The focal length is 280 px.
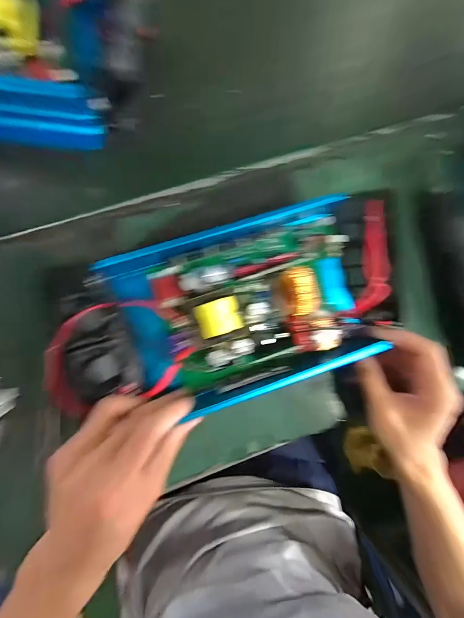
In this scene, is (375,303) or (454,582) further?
(454,582)

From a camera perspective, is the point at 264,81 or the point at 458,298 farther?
the point at 264,81

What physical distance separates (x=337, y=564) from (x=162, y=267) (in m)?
0.43

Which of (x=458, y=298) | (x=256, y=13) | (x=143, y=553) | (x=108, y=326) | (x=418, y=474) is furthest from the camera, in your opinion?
(x=256, y=13)

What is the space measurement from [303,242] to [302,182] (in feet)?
0.27

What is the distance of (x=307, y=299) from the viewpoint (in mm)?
261

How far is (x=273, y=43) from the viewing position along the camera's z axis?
481 millimetres

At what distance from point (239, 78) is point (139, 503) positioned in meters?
0.67

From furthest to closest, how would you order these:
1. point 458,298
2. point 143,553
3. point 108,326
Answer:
1. point 143,553
2. point 458,298
3. point 108,326

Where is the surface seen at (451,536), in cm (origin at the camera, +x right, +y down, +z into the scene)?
(21.1, 21.9, 26.8)

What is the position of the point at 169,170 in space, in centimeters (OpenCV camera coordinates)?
(-8.4, -18.6, 37.3)

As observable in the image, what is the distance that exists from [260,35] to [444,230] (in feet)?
1.52

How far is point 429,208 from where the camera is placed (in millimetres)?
297

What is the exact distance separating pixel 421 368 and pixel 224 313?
178 mm

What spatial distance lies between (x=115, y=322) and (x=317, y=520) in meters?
0.38

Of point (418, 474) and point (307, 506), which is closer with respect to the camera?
point (418, 474)

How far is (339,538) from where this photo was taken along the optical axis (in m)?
0.37

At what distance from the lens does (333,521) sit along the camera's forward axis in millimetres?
379

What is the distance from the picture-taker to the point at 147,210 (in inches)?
10.75

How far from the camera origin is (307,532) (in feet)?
1.22

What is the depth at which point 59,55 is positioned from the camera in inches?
10.03

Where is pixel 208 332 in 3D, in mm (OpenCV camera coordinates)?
(-20, 20, 238)

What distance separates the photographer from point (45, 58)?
0.826 ft
